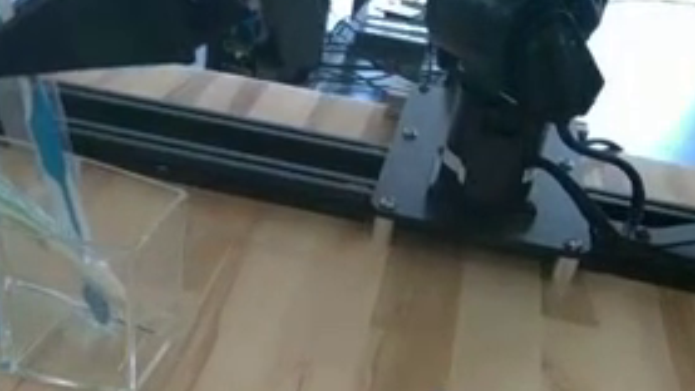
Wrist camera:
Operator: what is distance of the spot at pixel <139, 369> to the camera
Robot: Maybe 35.8 centimeters.
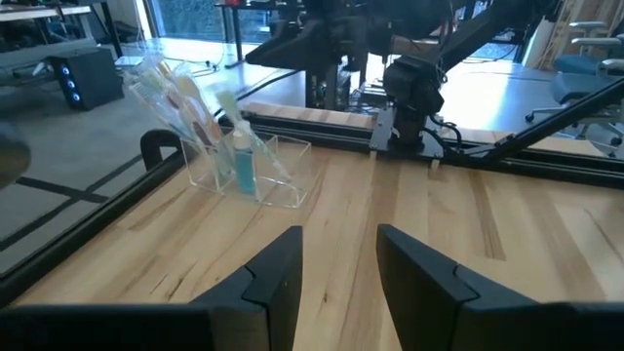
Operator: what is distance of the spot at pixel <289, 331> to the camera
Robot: Maybe 7.8 centimeters.
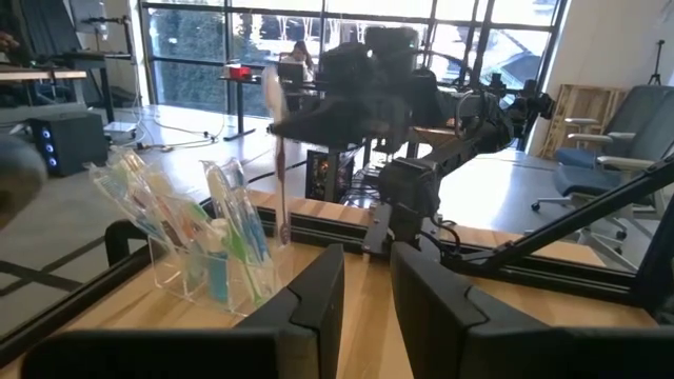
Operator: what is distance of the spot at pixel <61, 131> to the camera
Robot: Maybe 277.5 centimeters.
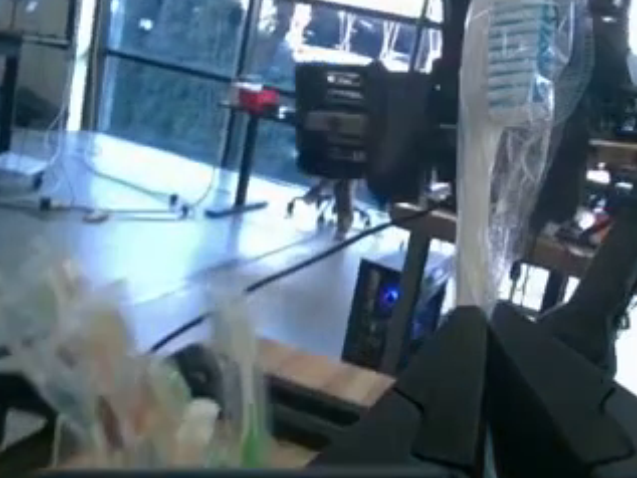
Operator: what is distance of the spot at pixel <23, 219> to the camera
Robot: Maybe 381.5 centimeters.
